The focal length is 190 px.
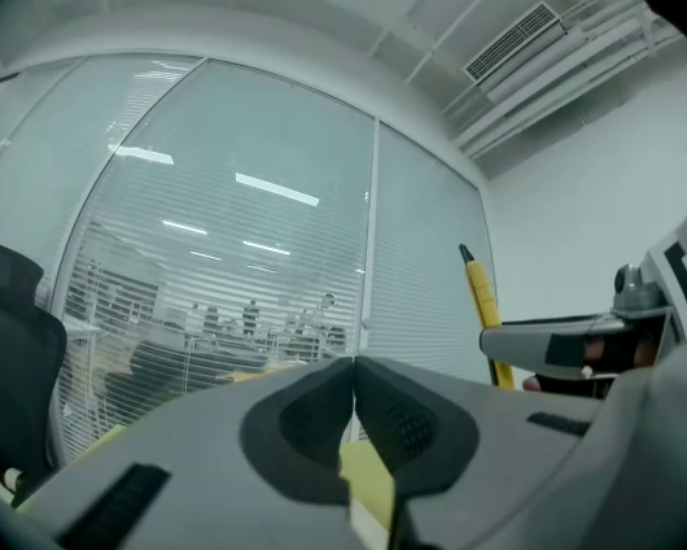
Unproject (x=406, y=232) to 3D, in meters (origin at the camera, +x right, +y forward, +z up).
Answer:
(0.293, 0.870, 0.196)

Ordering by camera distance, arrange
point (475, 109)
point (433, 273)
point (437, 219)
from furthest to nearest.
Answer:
point (475, 109) → point (437, 219) → point (433, 273)

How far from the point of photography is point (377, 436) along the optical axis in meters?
0.08

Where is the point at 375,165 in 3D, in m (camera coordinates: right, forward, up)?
(0.154, 0.873, 0.541)

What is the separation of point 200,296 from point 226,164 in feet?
1.54

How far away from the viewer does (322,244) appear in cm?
69.0

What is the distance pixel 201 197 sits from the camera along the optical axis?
539mm

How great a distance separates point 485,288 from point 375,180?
2.764 feet

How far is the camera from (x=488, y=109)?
1247mm

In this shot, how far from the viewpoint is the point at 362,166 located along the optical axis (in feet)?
2.78

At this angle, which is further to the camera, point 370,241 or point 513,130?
point 513,130

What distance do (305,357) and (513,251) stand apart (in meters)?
1.61

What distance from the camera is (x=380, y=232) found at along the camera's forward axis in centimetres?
80.4

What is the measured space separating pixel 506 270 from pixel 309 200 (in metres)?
1.48

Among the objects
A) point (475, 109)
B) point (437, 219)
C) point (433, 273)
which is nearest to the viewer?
point (433, 273)

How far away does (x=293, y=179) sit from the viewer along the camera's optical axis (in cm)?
69.0

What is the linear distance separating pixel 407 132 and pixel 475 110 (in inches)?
46.66

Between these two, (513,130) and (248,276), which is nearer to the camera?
(248,276)

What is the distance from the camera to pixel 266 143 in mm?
667

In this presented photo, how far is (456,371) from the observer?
0.85 m

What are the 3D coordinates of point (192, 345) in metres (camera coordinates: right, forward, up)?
(-0.433, 0.474, -0.208)

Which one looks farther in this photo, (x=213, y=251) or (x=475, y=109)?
(x=475, y=109)

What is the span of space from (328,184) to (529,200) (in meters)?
1.64
